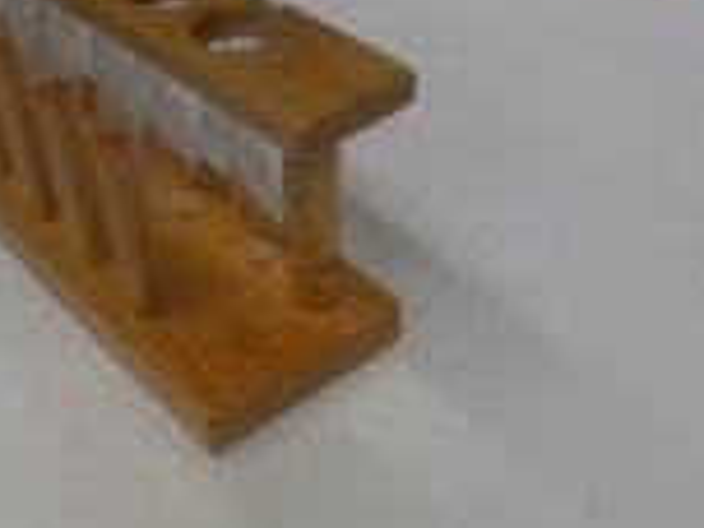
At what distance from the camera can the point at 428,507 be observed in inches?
9.74

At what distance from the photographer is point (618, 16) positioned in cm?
43.8

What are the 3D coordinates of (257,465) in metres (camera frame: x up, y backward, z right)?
(-0.052, -0.256, -0.025)

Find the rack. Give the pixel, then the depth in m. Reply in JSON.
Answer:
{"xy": [173, 280], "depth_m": 0.288}

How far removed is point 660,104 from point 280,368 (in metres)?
0.20

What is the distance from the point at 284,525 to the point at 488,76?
0.22 meters

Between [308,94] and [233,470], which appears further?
[233,470]

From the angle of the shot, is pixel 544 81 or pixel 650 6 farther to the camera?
pixel 650 6

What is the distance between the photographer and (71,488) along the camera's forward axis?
249 mm

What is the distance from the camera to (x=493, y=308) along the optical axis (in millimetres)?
304

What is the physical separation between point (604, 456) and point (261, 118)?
0.12 meters

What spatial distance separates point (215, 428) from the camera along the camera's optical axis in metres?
0.25

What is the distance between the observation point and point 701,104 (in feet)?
1.27

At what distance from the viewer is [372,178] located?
352mm

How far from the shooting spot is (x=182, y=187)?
32.2 cm

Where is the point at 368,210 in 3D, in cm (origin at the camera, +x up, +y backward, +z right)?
(1.7, -33.9, 0.4)

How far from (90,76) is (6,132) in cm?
3.3

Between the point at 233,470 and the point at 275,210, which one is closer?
the point at 233,470
